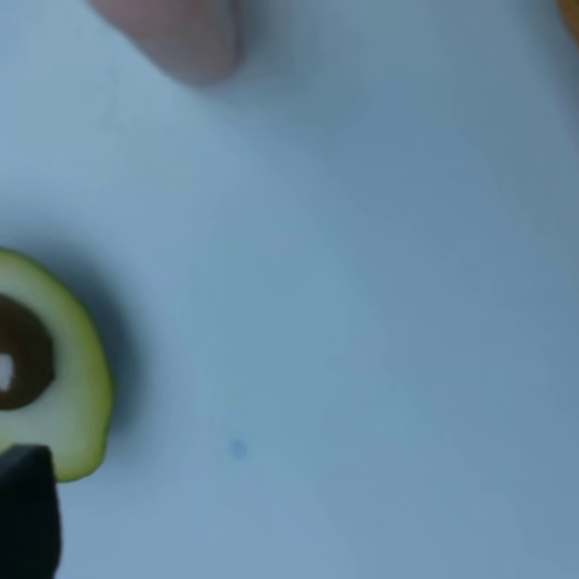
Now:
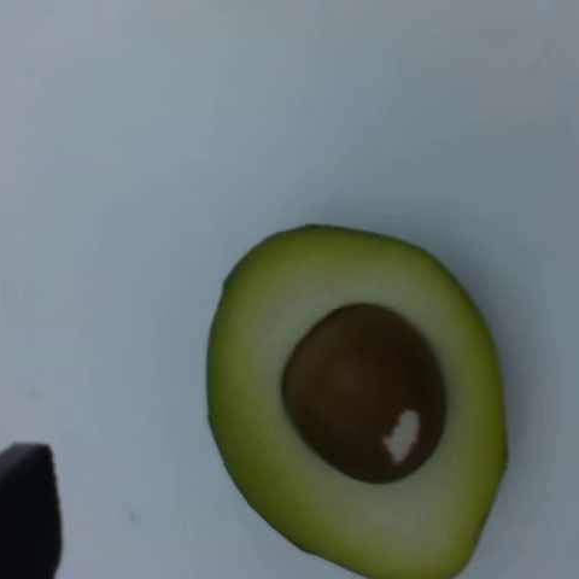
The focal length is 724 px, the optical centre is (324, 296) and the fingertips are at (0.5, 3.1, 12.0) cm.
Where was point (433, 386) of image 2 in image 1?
[40, 340]
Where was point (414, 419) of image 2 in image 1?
[8, 360]
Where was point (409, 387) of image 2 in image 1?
[12, 343]
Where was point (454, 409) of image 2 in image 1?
[64, 354]
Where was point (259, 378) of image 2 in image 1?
out of view
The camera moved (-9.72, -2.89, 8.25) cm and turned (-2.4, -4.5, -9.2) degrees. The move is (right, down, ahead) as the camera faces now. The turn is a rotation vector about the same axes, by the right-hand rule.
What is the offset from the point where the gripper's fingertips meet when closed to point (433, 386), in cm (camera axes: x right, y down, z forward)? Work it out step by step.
Match in image 1: (40, 340)
Lens distortion: small
With the camera's turn undone = (40, 340) rotated by (2.4, 4.5, 9.2) degrees = (103, 269)
Shift in x = 103 - 433 = -330 px
Pixels from centre = 103 - 324 = -221 px
Depth = (focal length × move right - pixels from centre × move ahead) / shift = (724 × (-9.72) - (-221) × 8.25) / (-330) = (-7037.28 - (-1823.25)) / (-330) = -5214.03 / (-330) = 15.8 cm
Right of the camera = (x - centre x) × depth / focal length = (433 - 324) × 15.8 / 724 = 2.4 cm
Down from the camera = (y - centre y) × depth / focal length = (386 - 296) × 15.8 / 724 = 2.0 cm
From the fingertips = (right, down, depth) - fingertips = (2.4, 2.0, 15.8) - (0.5, 3.1, 12.0) = (1.9, -1.1, 3.8) cm
Would the fingertips close on that exact spot? no
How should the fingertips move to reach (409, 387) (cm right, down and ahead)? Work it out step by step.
Match in image 1: (12, 343)
Lens distortion: small
With the camera's turn undone = (12, 343) rotated by (2.4, 4.5, 9.2) degrees = (76, 267)
Shift in x = 76 - 409 = -333 px
Pixels from centre = 76 - 324 = -248 px
Depth = (focal length × move right - pixels from centre × move ahead) / shift = (724 × (-9.72) - (-248) × 8.25) / (-333) = (-7037.28 - (-2046)) / (-333) = -4991.28 / (-333) = 15.0 cm
Right of the camera = (x - centre x) × depth / focal length = (409 - 324) × 15.0 / 724 = 1.8 cm
Down from the camera = (y - centre y) × depth / focal length = (387 - 296) × 15.0 / 724 = 1.9 cm
From the fingertips = (right, down, depth) - fingertips = (1.8, 1.9, 15.0) - (0.5, 3.1, 12.0) = (1.3, -1.2, 3.0) cm
Would the fingertips close on that exact spot? no
